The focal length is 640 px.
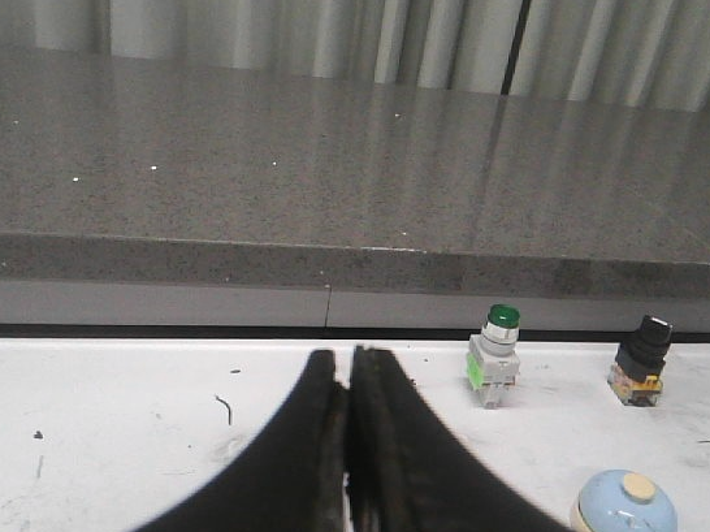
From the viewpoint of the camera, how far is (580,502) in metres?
0.417

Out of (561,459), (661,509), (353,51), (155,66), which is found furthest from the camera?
(353,51)

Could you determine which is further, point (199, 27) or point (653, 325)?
point (199, 27)

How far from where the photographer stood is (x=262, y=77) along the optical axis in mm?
1038

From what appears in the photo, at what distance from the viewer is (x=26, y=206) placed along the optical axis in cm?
52.0

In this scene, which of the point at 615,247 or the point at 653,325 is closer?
the point at 653,325

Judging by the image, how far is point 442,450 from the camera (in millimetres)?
84

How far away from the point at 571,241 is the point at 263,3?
2.240 feet

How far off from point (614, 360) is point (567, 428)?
0.124 m

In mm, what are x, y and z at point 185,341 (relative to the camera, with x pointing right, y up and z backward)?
(-144, -64, -543)

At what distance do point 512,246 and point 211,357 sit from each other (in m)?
0.280

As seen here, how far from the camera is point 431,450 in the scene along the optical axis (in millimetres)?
83

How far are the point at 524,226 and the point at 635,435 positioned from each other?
20.9 centimetres

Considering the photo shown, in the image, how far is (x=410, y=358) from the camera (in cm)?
56.4

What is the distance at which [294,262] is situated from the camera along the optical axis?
527mm

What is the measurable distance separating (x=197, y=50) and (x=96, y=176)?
1.825 ft

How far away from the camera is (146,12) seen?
3.291ft

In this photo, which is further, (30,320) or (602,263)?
(602,263)

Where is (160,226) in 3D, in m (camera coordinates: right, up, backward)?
(-0.158, 0.032, -0.518)

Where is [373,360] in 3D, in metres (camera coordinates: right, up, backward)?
(0.003, -0.017, -0.114)

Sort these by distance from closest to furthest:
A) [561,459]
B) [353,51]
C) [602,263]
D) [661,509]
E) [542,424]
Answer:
1. [661,509]
2. [561,459]
3. [542,424]
4. [602,263]
5. [353,51]

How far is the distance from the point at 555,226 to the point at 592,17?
645 millimetres

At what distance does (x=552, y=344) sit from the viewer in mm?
613
